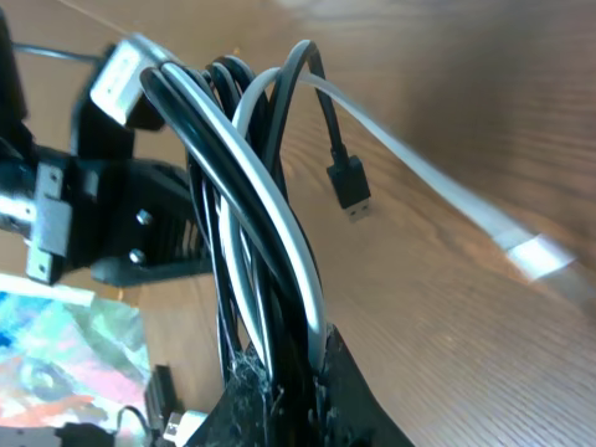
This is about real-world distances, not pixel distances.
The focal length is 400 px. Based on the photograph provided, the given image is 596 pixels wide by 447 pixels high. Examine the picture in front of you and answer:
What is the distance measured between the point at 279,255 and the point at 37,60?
94.4 centimetres

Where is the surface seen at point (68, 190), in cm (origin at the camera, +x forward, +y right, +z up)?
(18.6, -10.8, 1.6)

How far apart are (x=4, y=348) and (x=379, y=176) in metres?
0.996

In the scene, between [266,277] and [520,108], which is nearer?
[266,277]

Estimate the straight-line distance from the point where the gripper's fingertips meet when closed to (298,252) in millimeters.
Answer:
35

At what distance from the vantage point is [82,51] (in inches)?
31.62

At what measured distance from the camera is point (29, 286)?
0.895m

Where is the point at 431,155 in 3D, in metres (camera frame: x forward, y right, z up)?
(0.330, 0.108, 0.055)

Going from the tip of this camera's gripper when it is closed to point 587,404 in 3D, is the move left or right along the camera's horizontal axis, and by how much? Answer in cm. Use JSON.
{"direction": "right", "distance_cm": 14.3}

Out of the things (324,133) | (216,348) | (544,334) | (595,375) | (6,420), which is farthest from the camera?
(6,420)

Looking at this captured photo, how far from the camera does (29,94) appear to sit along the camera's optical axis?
0.795 metres

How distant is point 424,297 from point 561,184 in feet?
0.373

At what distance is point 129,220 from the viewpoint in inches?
8.00

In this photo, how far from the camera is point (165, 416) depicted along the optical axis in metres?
0.566

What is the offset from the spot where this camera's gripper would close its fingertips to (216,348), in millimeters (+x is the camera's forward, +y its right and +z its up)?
(456, -109, -137)

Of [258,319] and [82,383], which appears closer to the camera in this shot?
[258,319]

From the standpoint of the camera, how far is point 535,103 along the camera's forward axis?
0.267 meters

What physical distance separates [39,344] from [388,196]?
973 mm

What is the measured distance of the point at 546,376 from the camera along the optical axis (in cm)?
21.5

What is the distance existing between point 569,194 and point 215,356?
456mm

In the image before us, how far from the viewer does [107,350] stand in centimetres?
102.5

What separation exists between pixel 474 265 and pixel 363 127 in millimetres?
204

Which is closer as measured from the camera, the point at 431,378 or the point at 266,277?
the point at 266,277

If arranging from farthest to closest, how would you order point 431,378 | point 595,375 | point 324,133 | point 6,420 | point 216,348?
point 6,420
point 216,348
point 324,133
point 431,378
point 595,375

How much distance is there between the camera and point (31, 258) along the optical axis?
0.189 meters

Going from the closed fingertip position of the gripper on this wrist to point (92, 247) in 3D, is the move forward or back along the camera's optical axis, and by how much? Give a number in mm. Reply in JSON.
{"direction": "forward", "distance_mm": 106}

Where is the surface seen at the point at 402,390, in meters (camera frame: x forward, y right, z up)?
(0.286, 0.074, -0.118)
